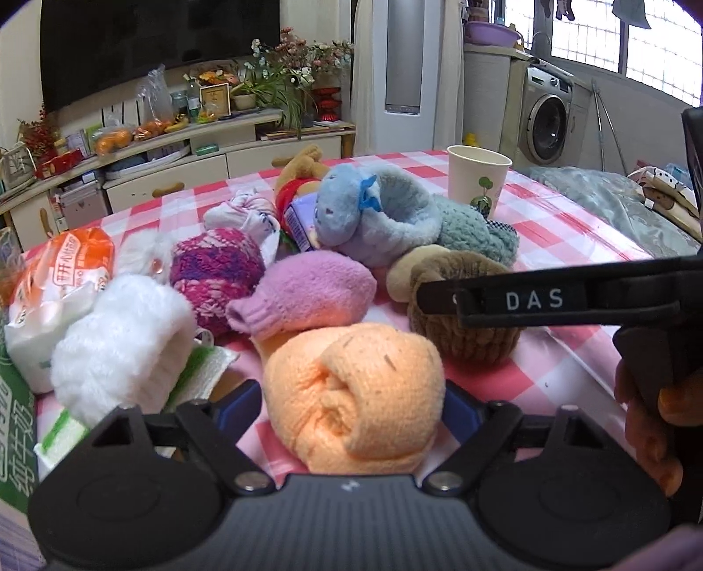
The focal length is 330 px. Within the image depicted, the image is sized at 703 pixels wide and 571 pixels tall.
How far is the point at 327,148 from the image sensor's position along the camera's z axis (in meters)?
1.336

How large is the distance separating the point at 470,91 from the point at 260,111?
1.239m

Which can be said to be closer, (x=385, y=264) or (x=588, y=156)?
(x=385, y=264)

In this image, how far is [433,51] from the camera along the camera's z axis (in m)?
1.056

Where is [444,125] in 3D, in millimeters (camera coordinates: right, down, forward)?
(434, -835, 1294)

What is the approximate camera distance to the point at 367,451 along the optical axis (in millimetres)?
104

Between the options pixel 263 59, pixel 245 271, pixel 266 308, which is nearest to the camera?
pixel 266 308

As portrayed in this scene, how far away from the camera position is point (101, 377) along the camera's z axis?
10.1 cm

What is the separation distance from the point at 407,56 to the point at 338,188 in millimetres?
1371

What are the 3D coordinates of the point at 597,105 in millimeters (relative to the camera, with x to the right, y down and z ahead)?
(1821, -1487, 1529)

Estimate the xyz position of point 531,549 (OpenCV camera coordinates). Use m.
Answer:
(0.034, 0.045, 0.041)

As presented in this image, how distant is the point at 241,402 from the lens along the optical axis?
0.113m

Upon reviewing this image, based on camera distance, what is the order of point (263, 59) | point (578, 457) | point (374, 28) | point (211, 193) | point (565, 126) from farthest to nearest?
1. point (565, 126)
2. point (263, 59)
3. point (374, 28)
4. point (211, 193)
5. point (578, 457)

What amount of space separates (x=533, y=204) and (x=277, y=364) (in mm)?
441

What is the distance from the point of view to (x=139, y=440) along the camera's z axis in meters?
0.070

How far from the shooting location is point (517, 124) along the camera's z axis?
140.6 cm

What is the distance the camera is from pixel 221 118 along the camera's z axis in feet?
3.654

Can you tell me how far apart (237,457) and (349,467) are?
52 mm

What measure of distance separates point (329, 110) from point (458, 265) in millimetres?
1554

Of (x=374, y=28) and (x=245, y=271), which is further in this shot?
(x=374, y=28)

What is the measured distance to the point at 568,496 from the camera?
0.049 m

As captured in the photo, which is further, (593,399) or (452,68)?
(452,68)

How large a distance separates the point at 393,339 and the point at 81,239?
258mm
